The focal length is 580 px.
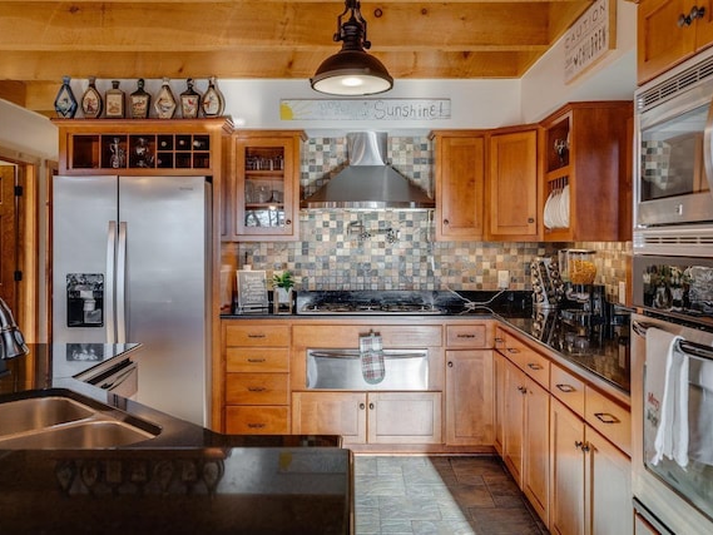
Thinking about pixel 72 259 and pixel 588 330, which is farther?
pixel 72 259

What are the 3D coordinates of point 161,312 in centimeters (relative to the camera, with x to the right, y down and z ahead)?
(-125, 29, 378)

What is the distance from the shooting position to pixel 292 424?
12.7ft

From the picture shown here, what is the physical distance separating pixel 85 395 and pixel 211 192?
238 cm

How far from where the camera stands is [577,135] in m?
3.24

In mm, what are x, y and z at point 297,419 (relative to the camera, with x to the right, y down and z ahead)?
(-387, 999, 3860)

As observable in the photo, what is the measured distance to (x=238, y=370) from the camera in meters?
3.88

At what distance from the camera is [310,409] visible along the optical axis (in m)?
3.87

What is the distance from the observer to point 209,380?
3832 millimetres

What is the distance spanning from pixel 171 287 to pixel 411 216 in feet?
5.92

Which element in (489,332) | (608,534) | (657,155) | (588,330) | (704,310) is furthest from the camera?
(489,332)

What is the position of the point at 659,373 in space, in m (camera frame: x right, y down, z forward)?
(0.79, 0.28, 1.51)

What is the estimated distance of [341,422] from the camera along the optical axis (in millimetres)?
3862

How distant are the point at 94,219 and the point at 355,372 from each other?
6.43 ft

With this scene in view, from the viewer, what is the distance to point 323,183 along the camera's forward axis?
4.42m

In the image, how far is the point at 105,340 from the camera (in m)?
3.79

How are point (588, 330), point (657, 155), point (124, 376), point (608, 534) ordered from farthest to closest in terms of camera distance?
point (588, 330) → point (124, 376) → point (608, 534) → point (657, 155)

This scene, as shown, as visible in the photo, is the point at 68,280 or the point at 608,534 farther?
the point at 68,280

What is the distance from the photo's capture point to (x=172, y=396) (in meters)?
3.82

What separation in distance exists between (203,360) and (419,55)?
2555mm

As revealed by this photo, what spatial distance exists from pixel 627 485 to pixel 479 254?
2707 millimetres

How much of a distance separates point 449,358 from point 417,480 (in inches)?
31.4

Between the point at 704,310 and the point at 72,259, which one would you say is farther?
the point at 72,259
